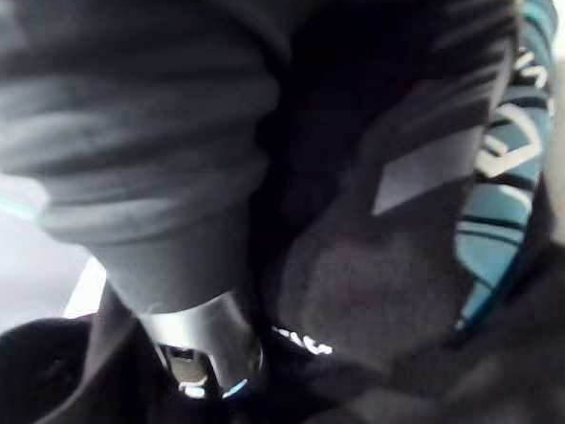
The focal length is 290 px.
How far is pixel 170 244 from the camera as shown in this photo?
60 mm

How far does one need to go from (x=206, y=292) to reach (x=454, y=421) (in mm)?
68

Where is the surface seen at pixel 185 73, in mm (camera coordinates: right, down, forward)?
(-19, -28, 60)

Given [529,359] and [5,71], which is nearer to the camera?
[5,71]

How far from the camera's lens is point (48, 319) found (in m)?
0.094

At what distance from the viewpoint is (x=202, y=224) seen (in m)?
0.061

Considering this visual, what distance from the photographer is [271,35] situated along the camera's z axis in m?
0.073

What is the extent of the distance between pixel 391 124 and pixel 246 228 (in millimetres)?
50

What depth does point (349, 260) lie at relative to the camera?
0.075 metres

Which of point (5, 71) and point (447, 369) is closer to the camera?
point (5, 71)

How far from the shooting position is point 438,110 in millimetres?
84

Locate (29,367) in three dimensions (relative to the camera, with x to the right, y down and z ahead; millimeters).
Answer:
(-80, 49, 87)

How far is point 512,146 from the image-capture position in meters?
0.082

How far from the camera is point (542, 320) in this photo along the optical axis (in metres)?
0.075

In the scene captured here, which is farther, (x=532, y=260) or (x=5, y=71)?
(x=532, y=260)

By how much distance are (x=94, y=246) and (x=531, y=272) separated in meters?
0.115

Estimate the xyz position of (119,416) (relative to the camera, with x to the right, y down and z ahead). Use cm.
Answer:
(-3.8, 4.8, 6.4)

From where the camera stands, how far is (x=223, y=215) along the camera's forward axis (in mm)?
63

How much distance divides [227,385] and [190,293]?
0.092 ft

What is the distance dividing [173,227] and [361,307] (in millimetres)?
50

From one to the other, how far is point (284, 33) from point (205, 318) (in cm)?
7.4
